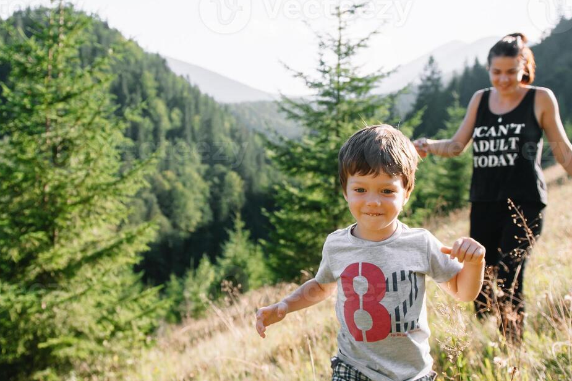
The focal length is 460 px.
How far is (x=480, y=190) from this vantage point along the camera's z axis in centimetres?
309

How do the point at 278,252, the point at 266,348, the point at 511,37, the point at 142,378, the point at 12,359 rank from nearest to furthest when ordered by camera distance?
the point at 511,37, the point at 266,348, the point at 142,378, the point at 12,359, the point at 278,252

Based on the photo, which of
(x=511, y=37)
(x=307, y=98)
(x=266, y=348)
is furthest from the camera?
(x=307, y=98)

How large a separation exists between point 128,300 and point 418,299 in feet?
25.0

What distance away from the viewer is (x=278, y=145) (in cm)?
1063

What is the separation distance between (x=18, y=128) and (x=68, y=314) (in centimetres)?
311

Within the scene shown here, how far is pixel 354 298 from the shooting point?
67.9 inches

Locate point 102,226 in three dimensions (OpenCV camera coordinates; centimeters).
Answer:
(-323, 62, 805)

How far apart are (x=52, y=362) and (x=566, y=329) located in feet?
24.3

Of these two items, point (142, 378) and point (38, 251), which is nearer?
point (142, 378)

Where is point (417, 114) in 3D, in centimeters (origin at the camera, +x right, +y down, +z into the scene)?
(286, -166, 1011)

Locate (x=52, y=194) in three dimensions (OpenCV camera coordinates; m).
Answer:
(-3.75, 0.06, 7.28)

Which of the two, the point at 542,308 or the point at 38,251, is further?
the point at 38,251

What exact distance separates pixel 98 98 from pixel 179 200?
2824 inches

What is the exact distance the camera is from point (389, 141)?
63.8 inches

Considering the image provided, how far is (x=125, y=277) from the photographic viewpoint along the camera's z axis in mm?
8923

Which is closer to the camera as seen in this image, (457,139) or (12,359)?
(457,139)

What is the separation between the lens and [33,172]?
6.98 m

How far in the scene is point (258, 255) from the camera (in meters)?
34.6

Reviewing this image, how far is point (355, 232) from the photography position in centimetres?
181

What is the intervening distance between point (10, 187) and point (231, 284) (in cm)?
462

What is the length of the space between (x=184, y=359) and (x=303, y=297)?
4.25 metres

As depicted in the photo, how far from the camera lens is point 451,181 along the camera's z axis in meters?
23.7
